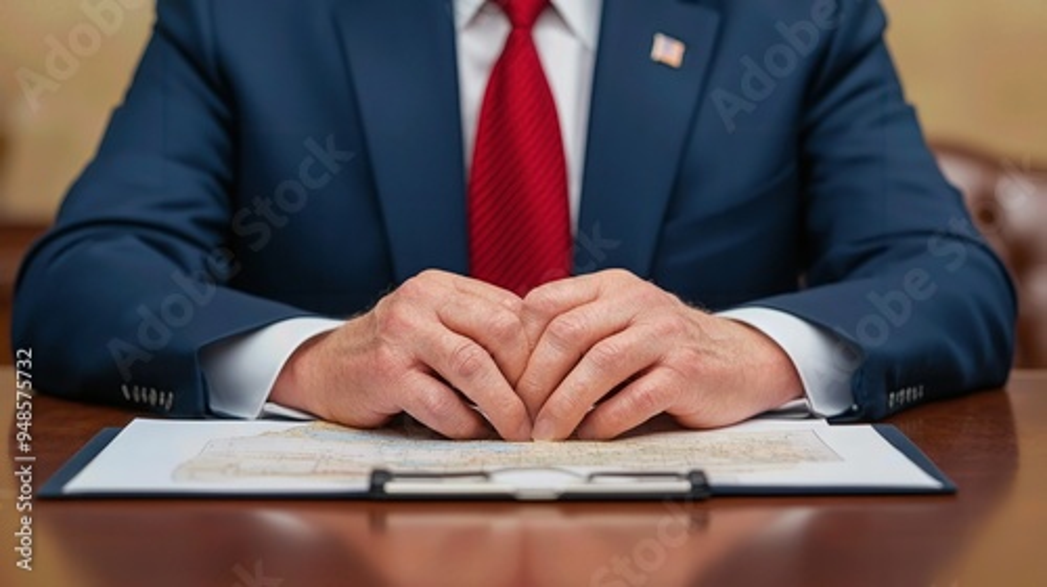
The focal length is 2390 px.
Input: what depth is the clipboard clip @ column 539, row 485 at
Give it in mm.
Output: 901 mm
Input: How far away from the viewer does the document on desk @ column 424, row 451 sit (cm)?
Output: 97.0 cm
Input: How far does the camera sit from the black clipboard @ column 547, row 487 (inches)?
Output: 35.4 in
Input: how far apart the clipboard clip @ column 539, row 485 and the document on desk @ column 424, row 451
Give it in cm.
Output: 8.3 cm
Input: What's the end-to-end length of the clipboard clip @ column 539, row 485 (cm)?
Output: 12.6 cm
